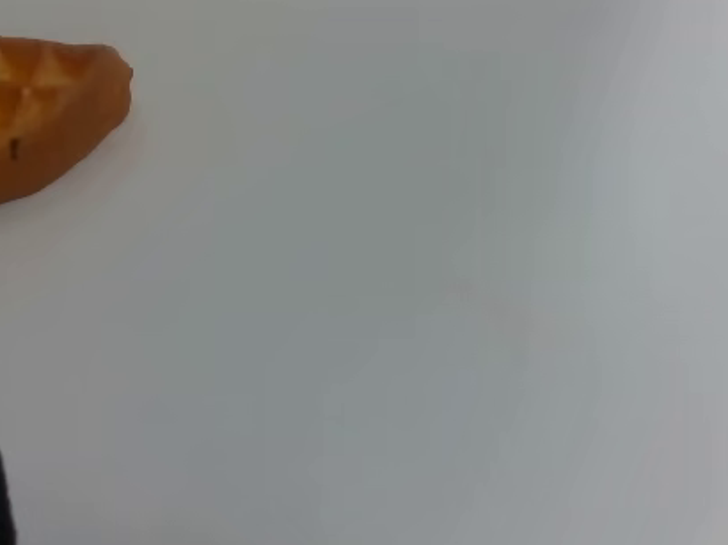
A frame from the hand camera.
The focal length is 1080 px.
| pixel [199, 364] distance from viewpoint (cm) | 38.6 |
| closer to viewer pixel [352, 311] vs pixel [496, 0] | pixel [352, 311] |
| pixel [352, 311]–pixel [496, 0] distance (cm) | 18.8 |
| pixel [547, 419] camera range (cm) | 36.8 |
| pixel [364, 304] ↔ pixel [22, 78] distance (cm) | 15.9 |
